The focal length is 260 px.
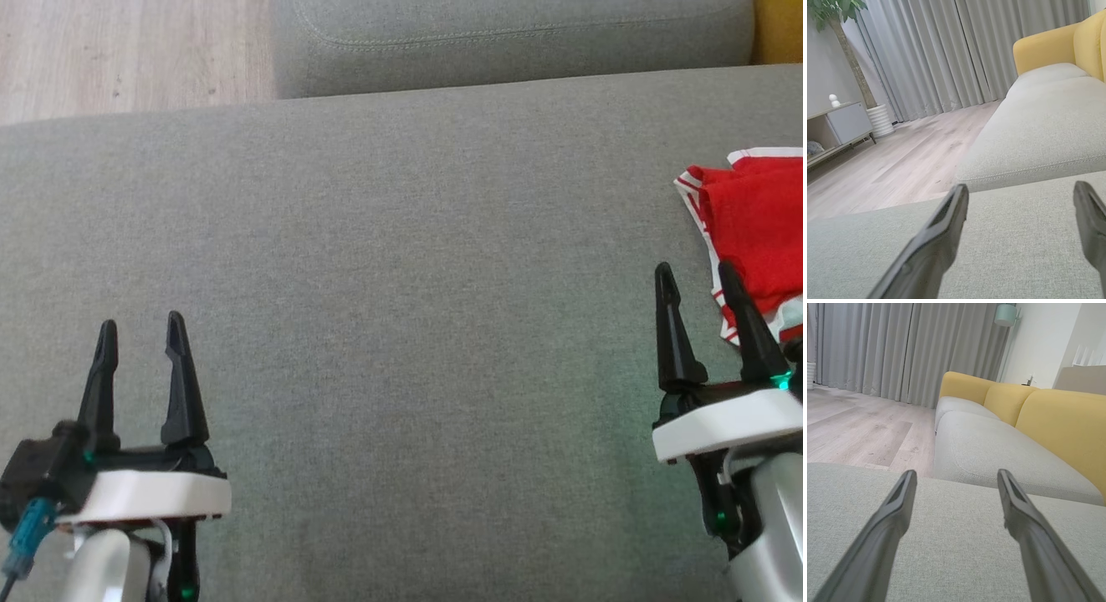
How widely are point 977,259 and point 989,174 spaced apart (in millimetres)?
334

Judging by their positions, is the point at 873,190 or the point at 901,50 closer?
the point at 873,190

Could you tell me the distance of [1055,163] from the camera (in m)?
0.530

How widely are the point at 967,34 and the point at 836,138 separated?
2018 millimetres

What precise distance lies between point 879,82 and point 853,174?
2158mm

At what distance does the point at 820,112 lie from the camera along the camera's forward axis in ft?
8.557

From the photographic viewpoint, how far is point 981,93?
373.3 cm

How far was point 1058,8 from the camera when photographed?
309.6 centimetres

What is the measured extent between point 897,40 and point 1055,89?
3.163 meters

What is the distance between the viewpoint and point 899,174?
1.919 metres

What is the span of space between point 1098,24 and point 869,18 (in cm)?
324.8

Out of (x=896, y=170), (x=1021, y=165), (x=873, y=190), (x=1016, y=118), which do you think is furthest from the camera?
(x=896, y=170)

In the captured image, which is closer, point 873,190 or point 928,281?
point 928,281

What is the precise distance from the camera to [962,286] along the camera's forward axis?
0.788ft

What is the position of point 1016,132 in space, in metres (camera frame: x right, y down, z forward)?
(0.163, -0.048, 0.709)

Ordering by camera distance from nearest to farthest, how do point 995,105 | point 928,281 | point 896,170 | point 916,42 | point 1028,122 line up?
1. point 928,281
2. point 1028,122
3. point 896,170
4. point 995,105
5. point 916,42

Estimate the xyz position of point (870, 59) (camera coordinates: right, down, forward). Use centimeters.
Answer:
(-113.9, -122.4, 401.1)

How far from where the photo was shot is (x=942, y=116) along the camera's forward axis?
3.704 meters

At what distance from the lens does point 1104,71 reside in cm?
130.2

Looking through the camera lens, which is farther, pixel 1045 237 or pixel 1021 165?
pixel 1021 165

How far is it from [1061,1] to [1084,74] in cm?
213.6

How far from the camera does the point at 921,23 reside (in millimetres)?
3649

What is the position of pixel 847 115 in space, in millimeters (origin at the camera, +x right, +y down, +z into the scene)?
(-1038, -322, 2886)
